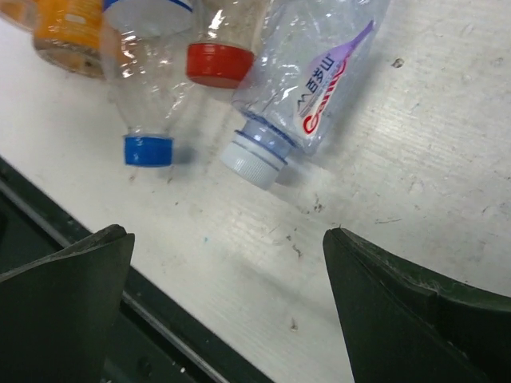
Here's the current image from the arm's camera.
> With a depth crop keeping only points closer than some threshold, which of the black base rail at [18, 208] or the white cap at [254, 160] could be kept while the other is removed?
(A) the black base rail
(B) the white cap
B
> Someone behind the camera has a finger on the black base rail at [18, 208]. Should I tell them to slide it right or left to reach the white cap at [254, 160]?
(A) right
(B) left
A
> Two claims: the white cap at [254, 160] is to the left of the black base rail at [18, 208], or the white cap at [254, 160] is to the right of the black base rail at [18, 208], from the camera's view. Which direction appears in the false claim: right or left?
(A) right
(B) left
B
